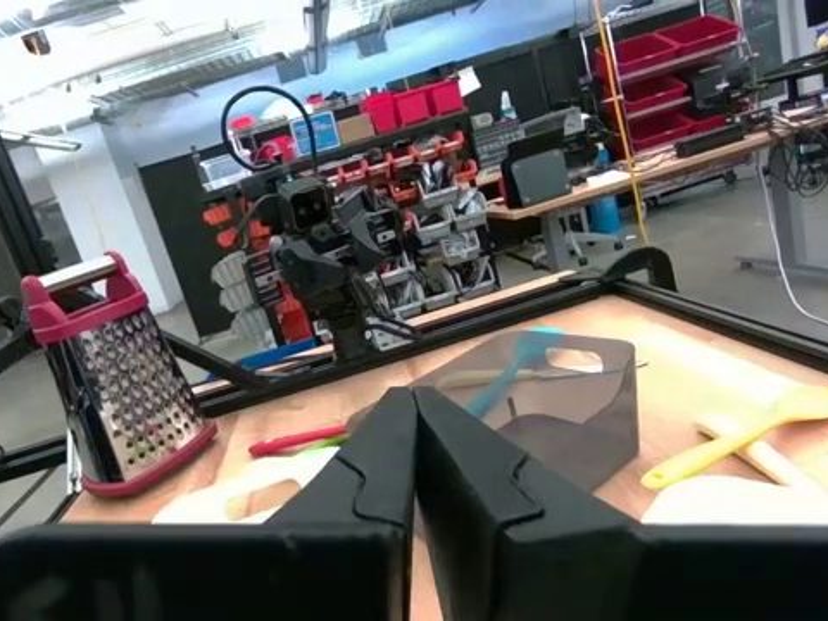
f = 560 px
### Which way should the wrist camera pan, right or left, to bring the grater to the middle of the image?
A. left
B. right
A

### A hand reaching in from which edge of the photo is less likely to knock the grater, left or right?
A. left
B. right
B

